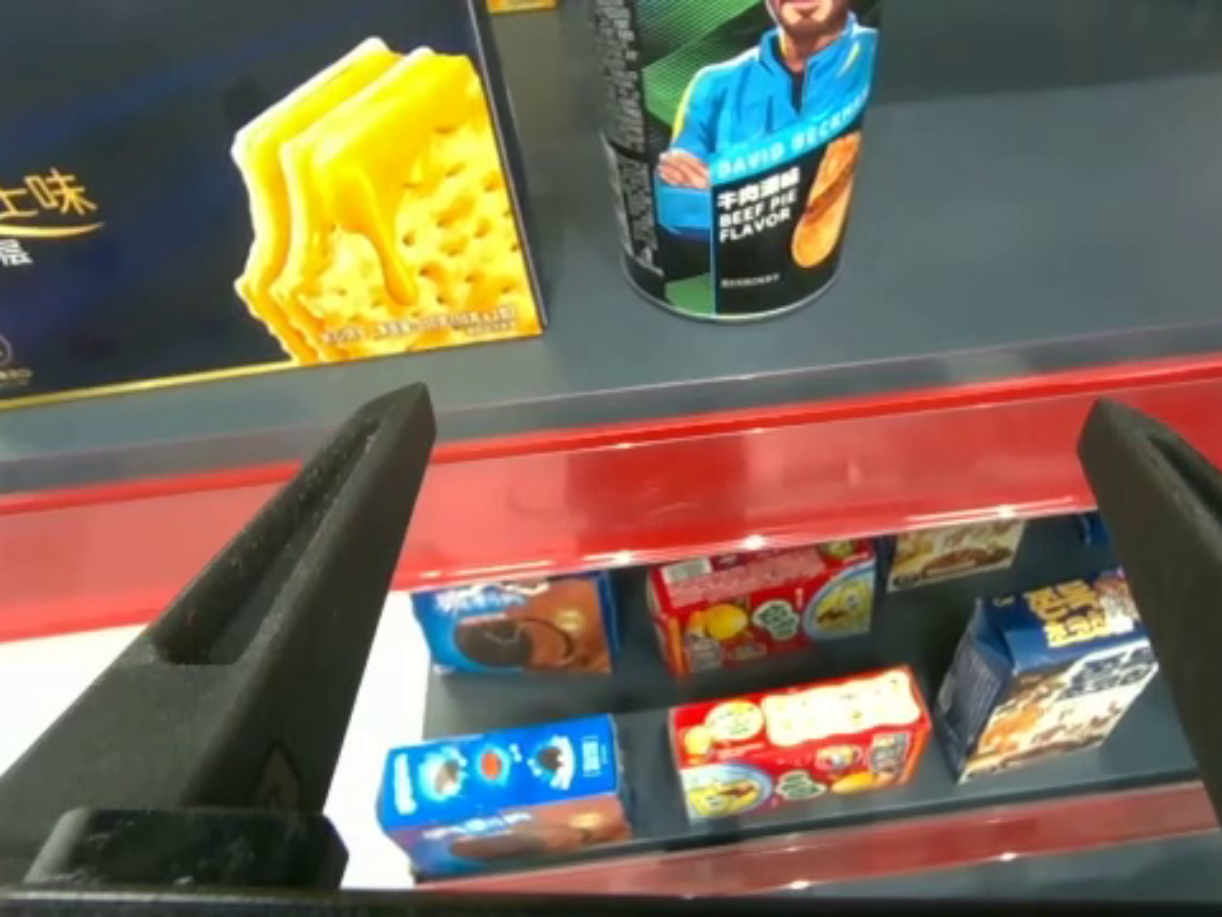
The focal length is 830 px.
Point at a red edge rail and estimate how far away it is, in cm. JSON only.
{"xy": [556, 500], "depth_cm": 21.4}
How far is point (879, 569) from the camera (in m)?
0.584
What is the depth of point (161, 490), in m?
0.204
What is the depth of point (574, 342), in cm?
22.4
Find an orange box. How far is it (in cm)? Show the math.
Location: (782, 747)
Opposite edges: (677, 765), (928, 721)
Size in the image = √((928 − 677)² + (765 − 721)²) = 255 px
True size ≈ 14.3 cm
Depth = focal length × true size / size in the image = 830 × 14.3 / 255 = 46.5 cm
